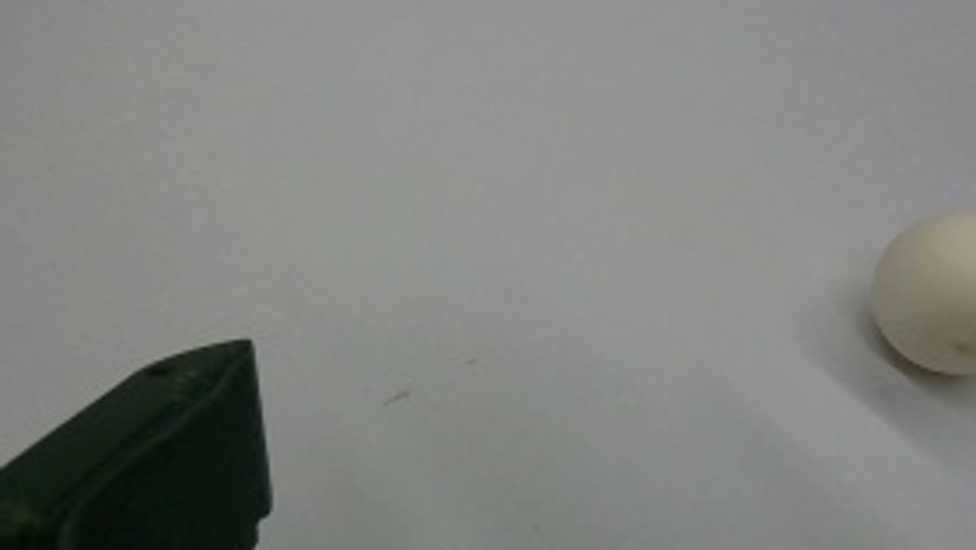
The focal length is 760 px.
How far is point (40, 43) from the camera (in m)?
0.226
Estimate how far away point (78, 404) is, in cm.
15.6
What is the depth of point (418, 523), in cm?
15.1
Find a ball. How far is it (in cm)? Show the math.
Position in the image: (960, 289)
Edges: (963, 211), (963, 373)
Span in pixels = 373 - 211 = 162 px
Physical span ≈ 3.8 cm
Distance = focal length * physical span / span in pixels = 760 * 3.8 / 162 = 17.8 cm
